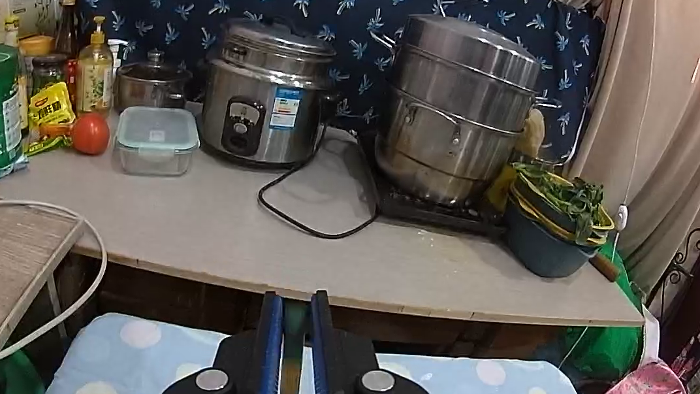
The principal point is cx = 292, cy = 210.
Question: Hey, could you tell me where the rice cooker sits relative to the gripper camera? Give me x, y, z in inches, with the axes defined as x right, y down, z forward.
Answer: -1.9, -6.7, 27.2

